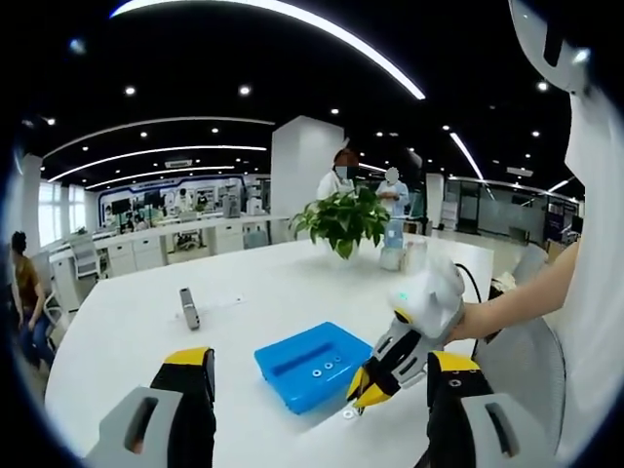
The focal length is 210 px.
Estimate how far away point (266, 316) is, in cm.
49.2
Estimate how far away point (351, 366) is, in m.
0.280
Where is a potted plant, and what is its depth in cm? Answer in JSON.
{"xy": [343, 218], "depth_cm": 71.5}
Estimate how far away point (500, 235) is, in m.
4.074
